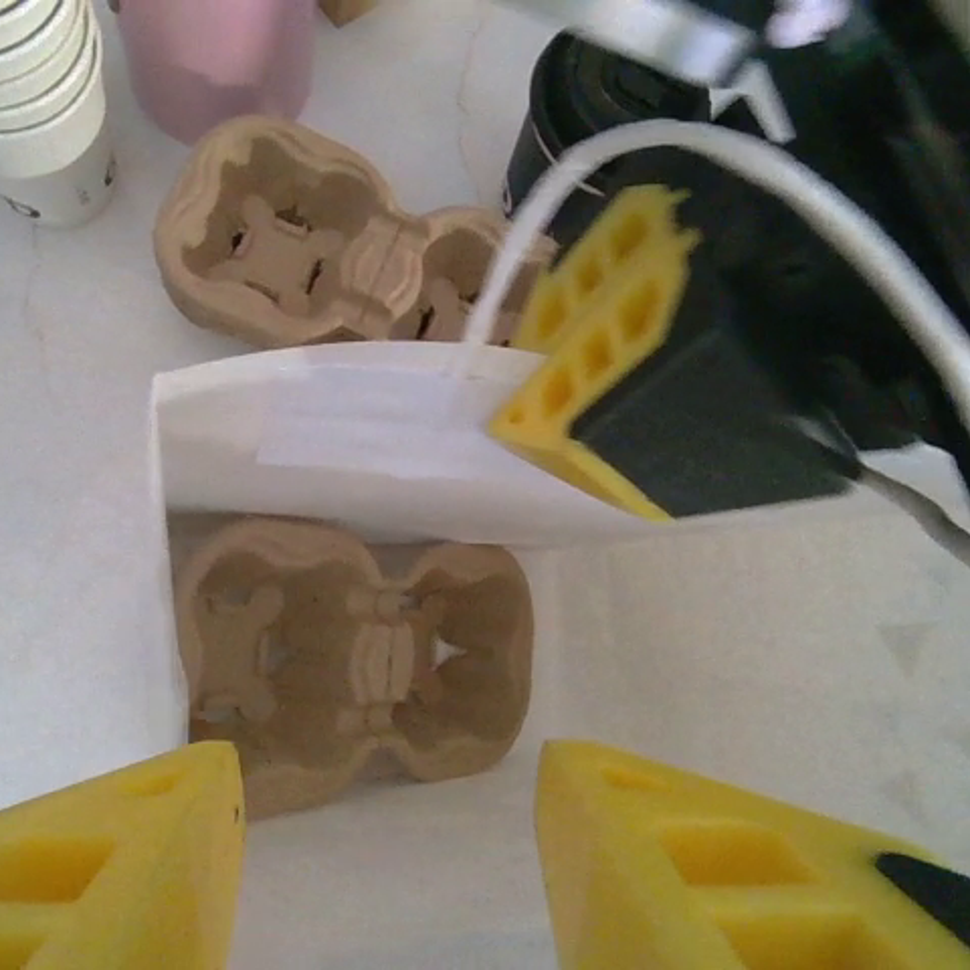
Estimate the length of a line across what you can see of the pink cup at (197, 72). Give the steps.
Physical span ≈ 9.5 cm
Edges: (132, 72), (310, 72)
Span in pixels = 310 - 132 = 178 px
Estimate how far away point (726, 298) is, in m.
0.117
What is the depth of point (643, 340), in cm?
13.1
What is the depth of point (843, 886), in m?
0.059
